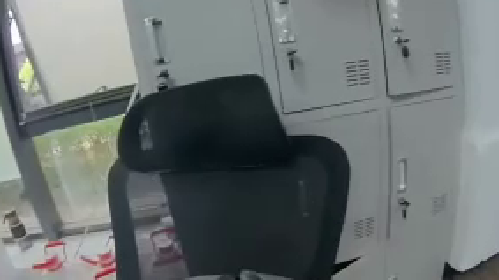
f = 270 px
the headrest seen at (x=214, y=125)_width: 17 centimetres
